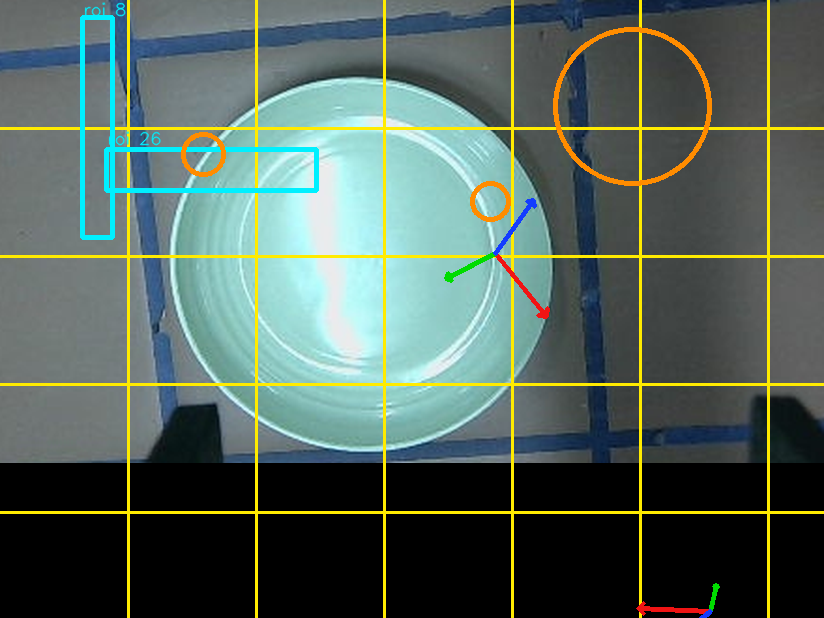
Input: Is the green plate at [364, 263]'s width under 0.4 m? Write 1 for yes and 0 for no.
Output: 1
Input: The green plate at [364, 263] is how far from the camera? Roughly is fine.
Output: approx. 0.48 m
